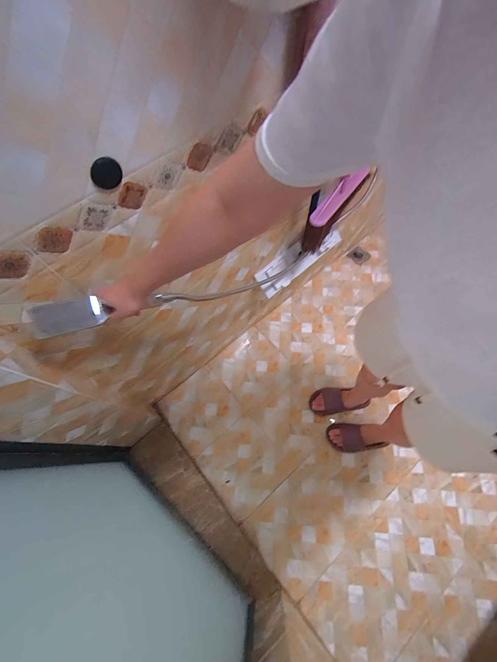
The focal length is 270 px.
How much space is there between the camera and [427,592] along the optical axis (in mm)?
961

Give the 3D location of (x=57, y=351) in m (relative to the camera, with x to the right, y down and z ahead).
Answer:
(-0.438, 0.048, 0.631)

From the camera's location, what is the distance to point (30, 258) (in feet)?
1.47

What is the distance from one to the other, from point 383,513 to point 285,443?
17.21 inches

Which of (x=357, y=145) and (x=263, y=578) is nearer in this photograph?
(x=357, y=145)

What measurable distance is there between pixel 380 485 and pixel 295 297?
893mm

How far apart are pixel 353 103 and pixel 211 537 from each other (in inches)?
49.09

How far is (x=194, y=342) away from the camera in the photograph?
1.07 metres

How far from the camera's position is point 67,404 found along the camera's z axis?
0.64 meters

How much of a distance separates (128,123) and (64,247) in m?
0.22

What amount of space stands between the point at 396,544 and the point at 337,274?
1184 millimetres

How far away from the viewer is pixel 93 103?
37.1 centimetres

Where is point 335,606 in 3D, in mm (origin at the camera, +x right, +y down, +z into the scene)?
(301, 949, 947)

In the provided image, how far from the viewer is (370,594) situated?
96.0 cm

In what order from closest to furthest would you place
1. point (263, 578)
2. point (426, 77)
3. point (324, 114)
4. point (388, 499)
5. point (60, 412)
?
point (426, 77)
point (324, 114)
point (60, 412)
point (263, 578)
point (388, 499)

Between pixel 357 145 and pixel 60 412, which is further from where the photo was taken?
pixel 60 412

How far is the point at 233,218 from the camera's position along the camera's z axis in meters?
0.32

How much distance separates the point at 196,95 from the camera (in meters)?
0.45

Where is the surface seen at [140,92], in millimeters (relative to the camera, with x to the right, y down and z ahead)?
(-155, -344, 395)

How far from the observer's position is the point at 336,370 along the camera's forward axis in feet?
4.16

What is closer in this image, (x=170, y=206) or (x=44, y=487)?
(x=170, y=206)

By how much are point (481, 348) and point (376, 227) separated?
4.793 ft

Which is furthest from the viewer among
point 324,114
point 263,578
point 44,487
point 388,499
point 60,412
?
point 388,499
